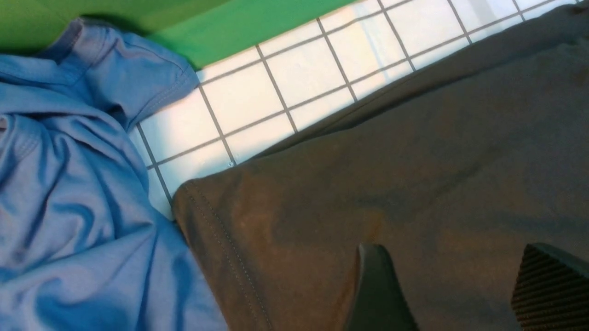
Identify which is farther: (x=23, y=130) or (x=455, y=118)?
(x=455, y=118)

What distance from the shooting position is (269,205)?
27.3cm

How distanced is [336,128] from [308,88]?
0.113 ft

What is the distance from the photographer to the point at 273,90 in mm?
291

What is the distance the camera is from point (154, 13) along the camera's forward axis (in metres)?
0.251

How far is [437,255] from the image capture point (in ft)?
0.912

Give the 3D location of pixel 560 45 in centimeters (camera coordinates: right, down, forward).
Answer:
(19.2, -9.1, 30.3)

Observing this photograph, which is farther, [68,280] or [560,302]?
[68,280]

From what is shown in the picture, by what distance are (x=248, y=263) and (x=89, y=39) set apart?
0.168 m

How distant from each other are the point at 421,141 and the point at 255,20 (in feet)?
0.462

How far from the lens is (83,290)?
0.227 m

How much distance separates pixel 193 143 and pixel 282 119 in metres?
0.062

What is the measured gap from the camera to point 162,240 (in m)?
0.249

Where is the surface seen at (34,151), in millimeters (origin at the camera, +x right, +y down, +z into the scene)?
(-143, -10, 228)

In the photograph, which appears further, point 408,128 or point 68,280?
point 408,128

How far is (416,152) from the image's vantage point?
0.286 meters

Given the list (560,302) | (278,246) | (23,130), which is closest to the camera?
(560,302)

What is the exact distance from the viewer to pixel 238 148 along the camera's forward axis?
28.3 centimetres

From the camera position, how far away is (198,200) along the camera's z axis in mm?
267

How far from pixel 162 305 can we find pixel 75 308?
0.148 feet

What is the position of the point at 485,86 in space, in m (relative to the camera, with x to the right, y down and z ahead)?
(0.131, -0.058, 0.289)

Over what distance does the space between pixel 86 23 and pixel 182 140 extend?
0.290ft

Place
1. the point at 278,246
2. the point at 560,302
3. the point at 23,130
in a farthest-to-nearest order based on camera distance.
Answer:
the point at 278,246 > the point at 23,130 > the point at 560,302
